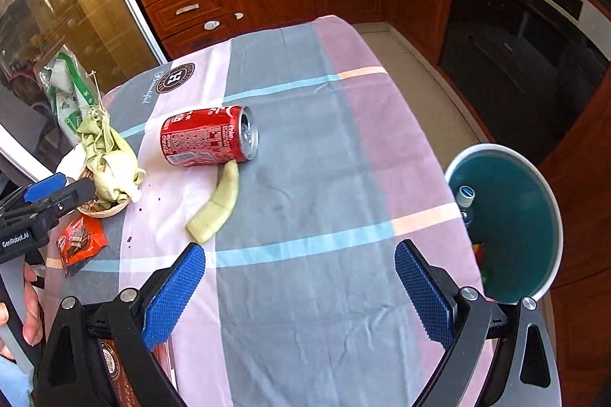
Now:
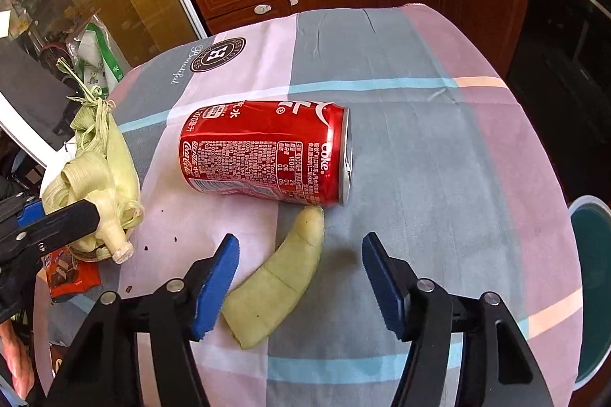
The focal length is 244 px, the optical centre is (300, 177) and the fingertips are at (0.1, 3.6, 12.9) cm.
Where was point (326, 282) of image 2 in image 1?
[244, 205]
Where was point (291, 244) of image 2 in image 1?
[223, 184]
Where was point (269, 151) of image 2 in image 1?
[205, 133]
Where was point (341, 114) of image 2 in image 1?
[239, 110]
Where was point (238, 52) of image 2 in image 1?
[190, 76]
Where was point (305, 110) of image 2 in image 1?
[221, 111]
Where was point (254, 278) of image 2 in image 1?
[204, 207]
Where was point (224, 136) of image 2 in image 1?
[183, 129]
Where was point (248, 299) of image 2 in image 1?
[201, 217]
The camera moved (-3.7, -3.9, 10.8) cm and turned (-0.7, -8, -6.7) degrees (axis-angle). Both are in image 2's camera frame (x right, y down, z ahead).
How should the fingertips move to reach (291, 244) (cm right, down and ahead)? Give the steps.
In image 1: (223, 184)
Lens distortion: small
Corrected for the turn = (223, 184) rotated by (0.7, 8, 6.7) degrees = (259, 174)
Disparity in y = 174 - 244 = -70 px
Pixels from centre = 174 - 177 = -3 px
Depth = (focal length * move down - pixels from centre * move ahead) / disparity = (244 * (-3.9) - (-3) * 10.8) / (-70) = (-951.6 - (-32.4)) / (-70) = -919.2 / (-70) = 13.1 cm
Right of the camera = (x - centre x) * depth / focal length = (291 - 300) * 13.1 / 244 = -0.5 cm
Down from the camera = (y - centre y) * depth / focal length = (244 - 177) * 13.1 / 244 = 3.6 cm
From the fingertips = (right, down, depth) - fingertips = (-0.5, 3.6, 13.1) - (0.1, 3.6, 12.9) = (-0.6, 0.0, 0.2) cm
If I closed now, would that point be between the fingertips? yes
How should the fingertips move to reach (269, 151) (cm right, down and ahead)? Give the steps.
In image 1: (205, 133)
Lens distortion: too large to triangulate
Estimated depth: about 11.1 cm
Right of the camera = (x - centre x) * depth / focal length = (269 - 300) * 11.1 / 244 = -1.4 cm
Down from the camera = (y - centre y) * depth / focal length = (151 - 177) * 11.1 / 244 = -1.2 cm
From the fingertips = (right, down, depth) - fingertips = (-1.4, -1.2, 11.1) - (0.1, 3.6, 12.9) = (-1.5, -4.8, -1.8) cm
If I closed now, would that point be between the fingertips? no
